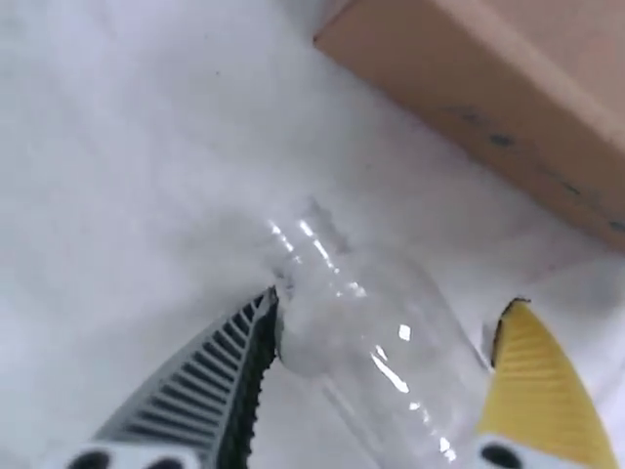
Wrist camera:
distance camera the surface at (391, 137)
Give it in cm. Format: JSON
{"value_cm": 12.8}
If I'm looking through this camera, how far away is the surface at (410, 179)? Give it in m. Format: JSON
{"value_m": 0.130}
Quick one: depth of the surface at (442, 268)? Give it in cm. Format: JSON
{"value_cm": 13.6}
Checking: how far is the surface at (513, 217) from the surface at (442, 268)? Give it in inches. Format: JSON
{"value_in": 1.1}
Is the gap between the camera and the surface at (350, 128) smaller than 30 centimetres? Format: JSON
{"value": true}
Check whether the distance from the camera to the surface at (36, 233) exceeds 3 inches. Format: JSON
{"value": true}
